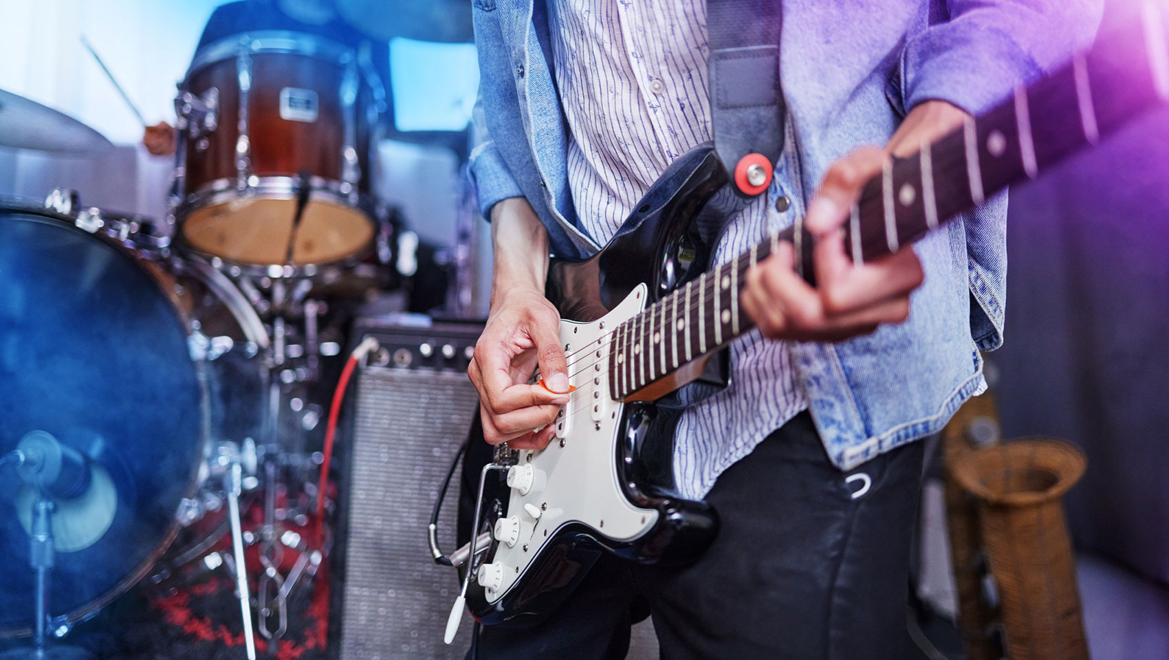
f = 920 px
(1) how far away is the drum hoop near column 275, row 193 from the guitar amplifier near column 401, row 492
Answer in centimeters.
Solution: 58.2 cm
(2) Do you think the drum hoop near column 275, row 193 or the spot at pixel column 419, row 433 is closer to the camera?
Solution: Should be the spot at pixel column 419, row 433.
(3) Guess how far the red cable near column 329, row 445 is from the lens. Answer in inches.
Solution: About 48.6 in from the camera.
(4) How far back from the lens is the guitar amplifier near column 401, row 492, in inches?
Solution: Approximately 43.3 in.
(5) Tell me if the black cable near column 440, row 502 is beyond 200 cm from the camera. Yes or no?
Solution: no
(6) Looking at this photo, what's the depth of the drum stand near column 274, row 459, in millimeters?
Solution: Estimated at 1453 mm.
